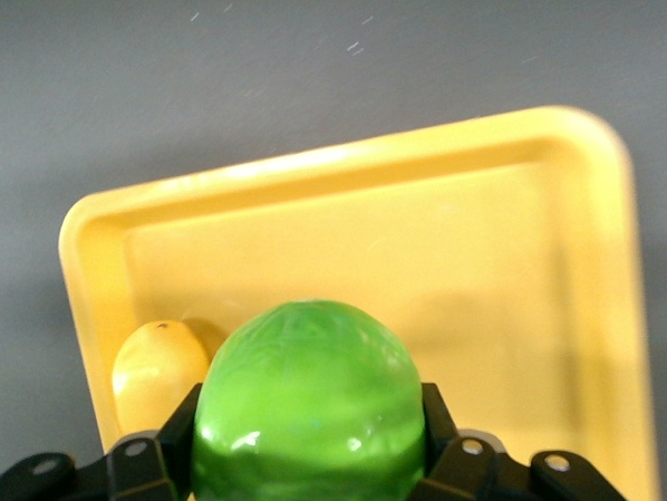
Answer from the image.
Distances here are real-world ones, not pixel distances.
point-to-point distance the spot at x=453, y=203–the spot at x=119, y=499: 20.7 cm
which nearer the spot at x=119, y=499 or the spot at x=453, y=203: the spot at x=119, y=499
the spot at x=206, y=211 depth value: 28.0 cm
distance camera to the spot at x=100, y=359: 28.5 cm
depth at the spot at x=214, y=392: 11.4 cm
